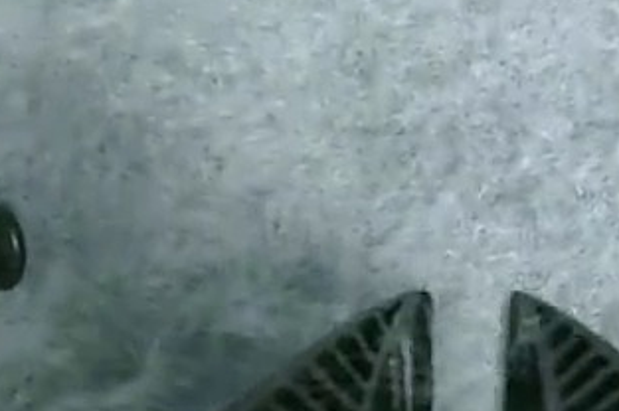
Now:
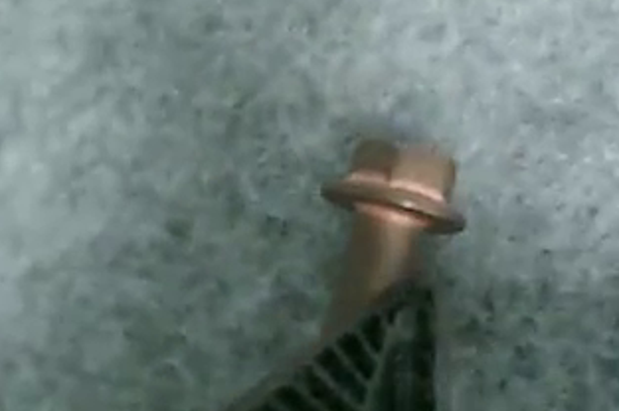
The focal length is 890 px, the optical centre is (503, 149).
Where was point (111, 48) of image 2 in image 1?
out of view
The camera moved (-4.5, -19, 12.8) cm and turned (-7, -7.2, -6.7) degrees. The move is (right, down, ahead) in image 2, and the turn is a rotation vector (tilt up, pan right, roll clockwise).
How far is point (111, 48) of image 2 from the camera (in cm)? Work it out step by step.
Same point in image 1: out of view, so can't triangulate
Estimated depth: about 14.8 cm
